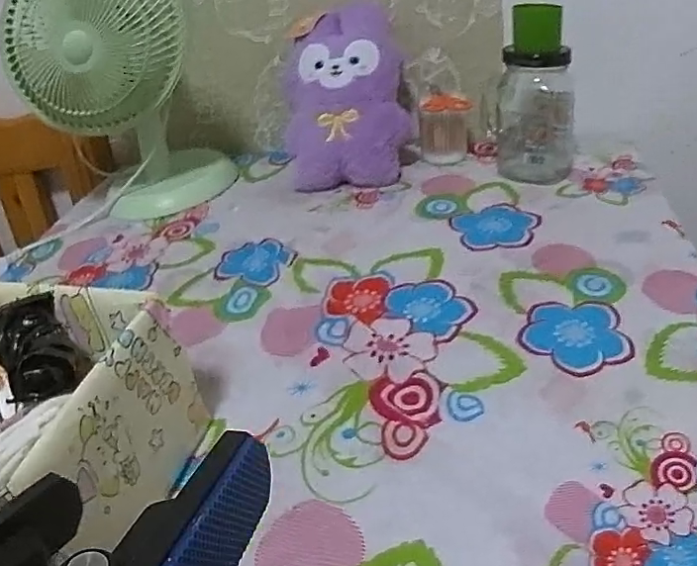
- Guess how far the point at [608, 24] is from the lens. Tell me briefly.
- From where the picture was taken, the point at [608, 24] is about 0.637 m away.
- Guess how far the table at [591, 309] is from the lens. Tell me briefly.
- From where the picture was taken, the table at [591, 309] is about 0.420 m away.
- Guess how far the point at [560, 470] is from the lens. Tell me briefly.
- From where the picture was taken, the point at [560, 470] is about 0.304 m away.
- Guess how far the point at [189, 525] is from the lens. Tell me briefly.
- From where the picture was taken, the point at [189, 525] is about 0.089 m away.
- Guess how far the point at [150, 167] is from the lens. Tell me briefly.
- From where the picture was taken, the point at [150, 167] is about 0.697 m away.
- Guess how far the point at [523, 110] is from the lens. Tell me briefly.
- From where the picture was taken, the point at [523, 110] is about 0.585 m away.
